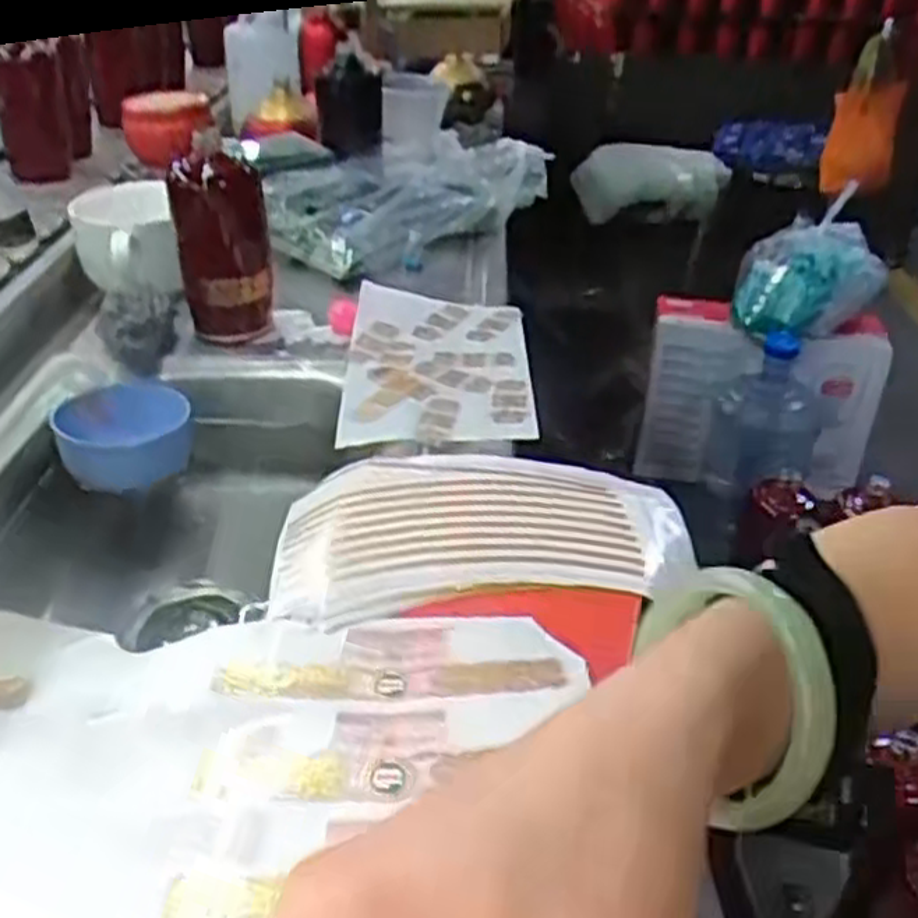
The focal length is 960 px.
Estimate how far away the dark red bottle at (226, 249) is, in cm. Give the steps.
Edges: (205, 128), (241, 342)
Real size: about 20.1 cm
Apparent size = sqrt((241 - 205)^2 + (342 - 128)^2) = 217 px
Depth = focal length * real size / apparent size = 960 * 20.1 / 217 = 88.9 cm
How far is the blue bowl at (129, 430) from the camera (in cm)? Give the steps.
Edges: (50, 428), (192, 428)
Real size: about 12.0 cm
Apparent size = 192 - 50 = 142 px
Depth = focal length * real size / apparent size = 960 * 12.0 / 142 = 81.1 cm
